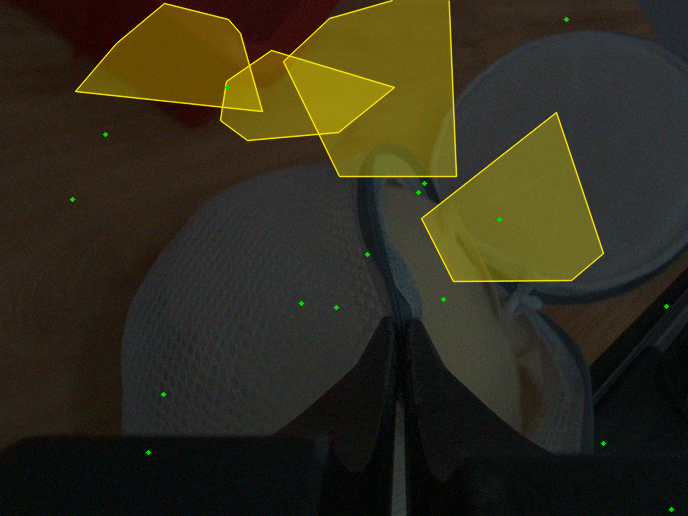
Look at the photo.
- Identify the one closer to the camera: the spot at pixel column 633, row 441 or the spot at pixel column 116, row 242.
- The spot at pixel column 116, row 242.
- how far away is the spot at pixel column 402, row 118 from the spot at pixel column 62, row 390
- 248 mm.
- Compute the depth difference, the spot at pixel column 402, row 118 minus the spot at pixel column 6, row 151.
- 126 mm.
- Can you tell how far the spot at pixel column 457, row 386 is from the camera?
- 99 mm.
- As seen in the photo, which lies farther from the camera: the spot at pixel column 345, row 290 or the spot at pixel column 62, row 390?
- The spot at pixel column 62, row 390.
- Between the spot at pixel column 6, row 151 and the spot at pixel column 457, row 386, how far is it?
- 225 mm.
